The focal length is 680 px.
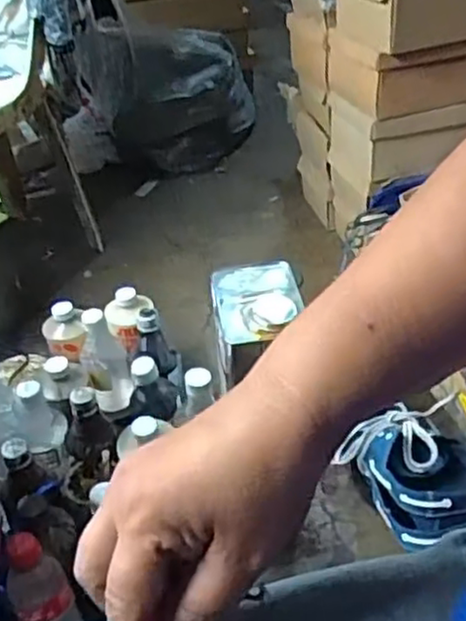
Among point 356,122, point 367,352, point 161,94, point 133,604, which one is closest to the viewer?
point 133,604

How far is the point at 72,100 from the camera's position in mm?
1169

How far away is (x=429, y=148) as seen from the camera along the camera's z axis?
1095 mm

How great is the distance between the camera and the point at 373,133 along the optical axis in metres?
1.07

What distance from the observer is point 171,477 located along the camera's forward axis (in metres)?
0.27

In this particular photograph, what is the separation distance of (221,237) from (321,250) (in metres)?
0.21

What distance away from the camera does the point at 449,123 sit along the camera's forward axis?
3.535ft

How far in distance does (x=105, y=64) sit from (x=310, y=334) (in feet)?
4.72

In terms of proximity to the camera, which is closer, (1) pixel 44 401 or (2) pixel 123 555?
(2) pixel 123 555

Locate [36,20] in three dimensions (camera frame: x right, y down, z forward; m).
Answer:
(-0.296, -0.437, 0.993)

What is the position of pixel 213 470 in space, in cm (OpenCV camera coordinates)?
(-0.8, 6.3, 26.9)

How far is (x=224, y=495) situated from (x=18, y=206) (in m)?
1.31

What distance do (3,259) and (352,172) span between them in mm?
674

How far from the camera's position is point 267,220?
56.81 inches

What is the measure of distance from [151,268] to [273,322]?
1.810ft

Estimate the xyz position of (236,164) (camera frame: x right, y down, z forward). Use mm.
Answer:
(8, -350, 1611)

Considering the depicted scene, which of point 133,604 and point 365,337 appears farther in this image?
point 365,337

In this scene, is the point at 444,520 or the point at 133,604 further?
the point at 444,520

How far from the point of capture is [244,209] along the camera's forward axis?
149.0cm

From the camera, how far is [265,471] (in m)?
0.27

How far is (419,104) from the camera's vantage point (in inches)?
41.10

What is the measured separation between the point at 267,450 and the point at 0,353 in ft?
3.02

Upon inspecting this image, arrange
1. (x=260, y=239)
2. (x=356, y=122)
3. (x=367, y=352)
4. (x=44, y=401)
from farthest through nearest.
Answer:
1. (x=260, y=239)
2. (x=356, y=122)
3. (x=44, y=401)
4. (x=367, y=352)
